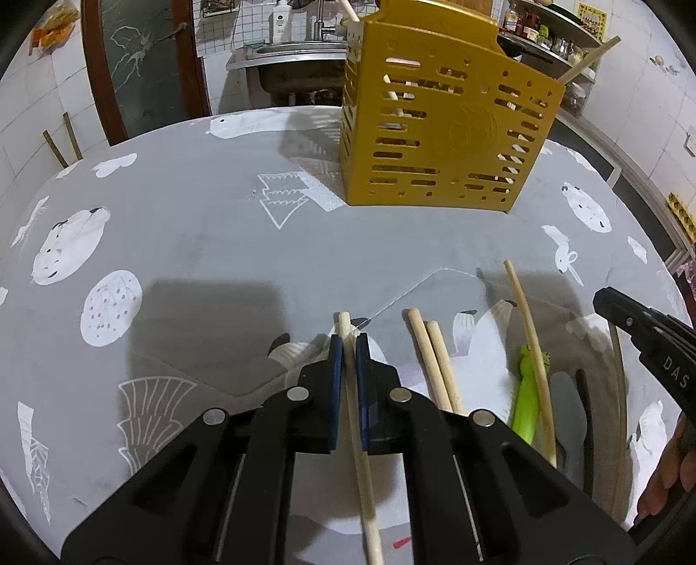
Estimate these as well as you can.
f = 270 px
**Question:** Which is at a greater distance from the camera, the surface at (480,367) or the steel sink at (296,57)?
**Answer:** The steel sink at (296,57), I'd say.

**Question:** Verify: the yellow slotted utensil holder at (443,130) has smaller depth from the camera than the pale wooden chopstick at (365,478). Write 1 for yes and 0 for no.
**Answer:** 0

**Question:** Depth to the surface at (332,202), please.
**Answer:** About 18.8cm from the camera.

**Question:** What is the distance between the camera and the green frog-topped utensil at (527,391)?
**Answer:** The green frog-topped utensil at (527,391) sits about 11.1cm away.

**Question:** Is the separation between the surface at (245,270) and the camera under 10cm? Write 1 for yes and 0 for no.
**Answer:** 0

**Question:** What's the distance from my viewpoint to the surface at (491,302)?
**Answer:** Depth: 15.1cm.

